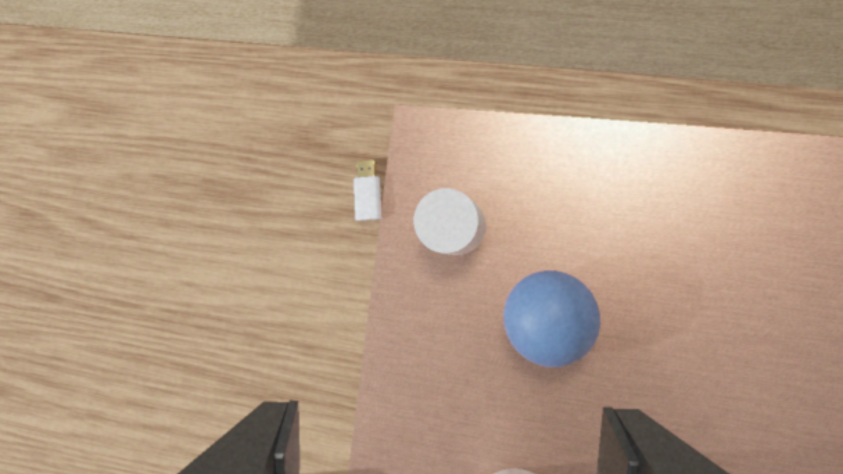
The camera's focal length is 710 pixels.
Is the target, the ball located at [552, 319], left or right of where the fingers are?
right
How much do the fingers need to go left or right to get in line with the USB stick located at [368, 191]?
left 3.6 centimetres
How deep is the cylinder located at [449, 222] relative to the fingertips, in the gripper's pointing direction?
about 27.8 centimetres
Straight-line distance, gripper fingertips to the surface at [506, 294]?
about 32.1 centimetres
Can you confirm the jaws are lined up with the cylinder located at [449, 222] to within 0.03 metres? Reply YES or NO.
NO
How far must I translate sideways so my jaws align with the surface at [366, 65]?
left 3.8 centimetres
